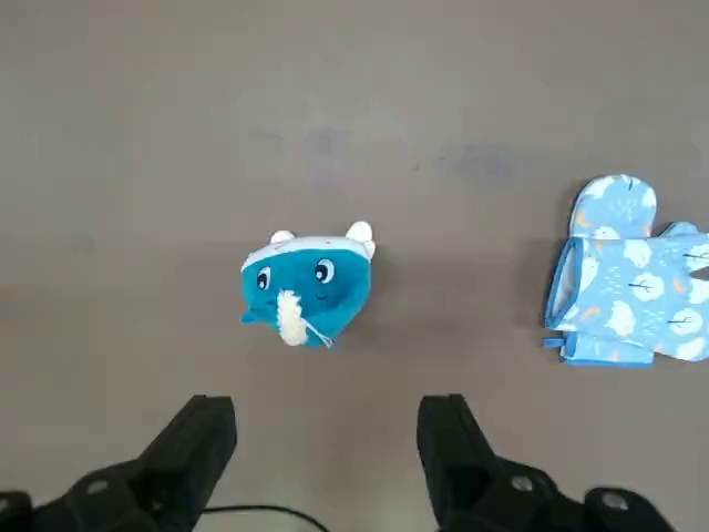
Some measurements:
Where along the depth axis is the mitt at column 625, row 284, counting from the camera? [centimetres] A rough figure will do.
56 cm
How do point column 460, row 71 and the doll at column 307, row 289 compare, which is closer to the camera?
the doll at column 307, row 289
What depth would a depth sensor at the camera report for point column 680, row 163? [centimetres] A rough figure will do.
56 cm
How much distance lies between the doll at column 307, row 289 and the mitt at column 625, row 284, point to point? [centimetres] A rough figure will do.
43 cm
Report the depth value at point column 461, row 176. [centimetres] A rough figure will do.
57 cm
